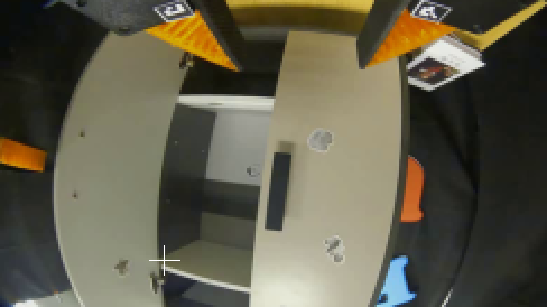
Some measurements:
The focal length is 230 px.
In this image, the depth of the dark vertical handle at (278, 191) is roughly 36.1 centimeters.
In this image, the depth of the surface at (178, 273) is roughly 41.3 centimeters.
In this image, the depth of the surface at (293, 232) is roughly 36.7 centimeters.
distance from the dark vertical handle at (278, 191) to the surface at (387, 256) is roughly 24.7 centimeters
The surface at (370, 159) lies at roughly 37.2 centimeters from the camera.
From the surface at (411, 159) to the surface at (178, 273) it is 84.4 centimeters.
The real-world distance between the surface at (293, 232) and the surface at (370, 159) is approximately 19.9 centimeters.
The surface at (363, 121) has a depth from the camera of 38.5 centimeters.
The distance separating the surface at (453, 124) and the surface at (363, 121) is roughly 62.0 centimeters.
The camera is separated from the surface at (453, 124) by 68.0 centimeters.
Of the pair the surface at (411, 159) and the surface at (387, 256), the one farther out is the surface at (411, 159).
